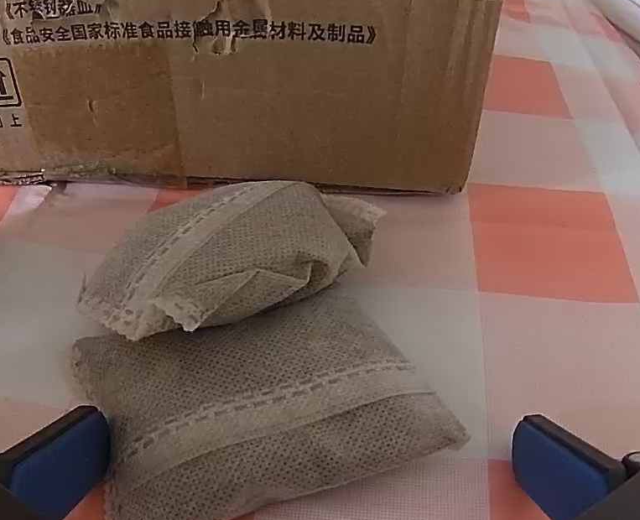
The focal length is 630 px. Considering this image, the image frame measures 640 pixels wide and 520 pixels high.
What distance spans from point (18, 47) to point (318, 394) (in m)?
0.141

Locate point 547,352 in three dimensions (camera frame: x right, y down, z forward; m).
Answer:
(0.064, 0.026, 0.167)

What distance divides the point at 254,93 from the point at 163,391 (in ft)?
0.307

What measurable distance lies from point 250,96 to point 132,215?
0.188 ft

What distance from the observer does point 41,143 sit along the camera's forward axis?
0.201 m

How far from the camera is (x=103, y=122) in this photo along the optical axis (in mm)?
194

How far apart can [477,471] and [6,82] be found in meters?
0.184

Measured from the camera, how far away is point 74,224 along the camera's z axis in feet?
0.656

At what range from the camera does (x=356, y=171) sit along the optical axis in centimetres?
20.4

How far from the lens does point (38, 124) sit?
0.642ft

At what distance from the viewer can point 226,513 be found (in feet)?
0.425

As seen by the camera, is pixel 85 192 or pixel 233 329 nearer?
pixel 233 329

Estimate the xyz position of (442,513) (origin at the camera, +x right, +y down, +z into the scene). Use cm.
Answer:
(2.8, 5.8, 13.4)

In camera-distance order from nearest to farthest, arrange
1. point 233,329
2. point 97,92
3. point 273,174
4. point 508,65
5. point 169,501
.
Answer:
1. point 169,501
2. point 233,329
3. point 97,92
4. point 273,174
5. point 508,65

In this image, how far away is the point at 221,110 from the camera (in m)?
0.189

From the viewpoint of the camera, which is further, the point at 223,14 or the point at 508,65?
the point at 508,65

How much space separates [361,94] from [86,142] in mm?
94

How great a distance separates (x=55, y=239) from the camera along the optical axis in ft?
0.638

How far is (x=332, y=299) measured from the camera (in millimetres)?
168

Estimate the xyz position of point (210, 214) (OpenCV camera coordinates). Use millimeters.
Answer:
(-28, -12, 160)

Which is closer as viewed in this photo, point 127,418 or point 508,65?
point 127,418

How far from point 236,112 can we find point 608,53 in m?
0.242

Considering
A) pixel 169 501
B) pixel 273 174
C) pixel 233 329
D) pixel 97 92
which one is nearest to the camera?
pixel 169 501
